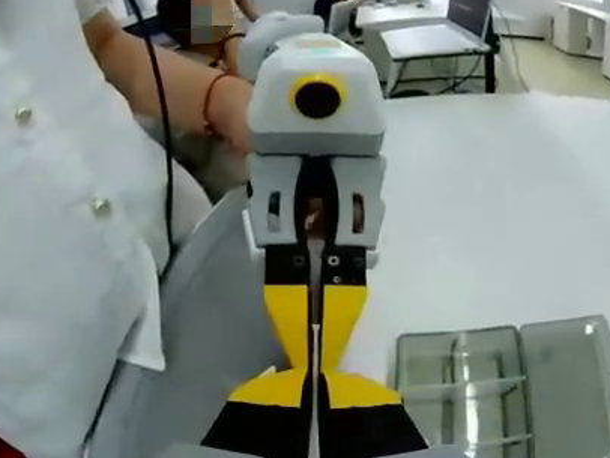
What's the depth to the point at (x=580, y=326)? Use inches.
About 8.6 in
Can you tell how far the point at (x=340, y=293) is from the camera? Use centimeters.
About 15.4 cm
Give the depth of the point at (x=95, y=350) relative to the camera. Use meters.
About 0.167 m
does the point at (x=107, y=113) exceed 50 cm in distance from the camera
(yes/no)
No
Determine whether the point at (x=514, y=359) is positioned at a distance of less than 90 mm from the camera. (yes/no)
No
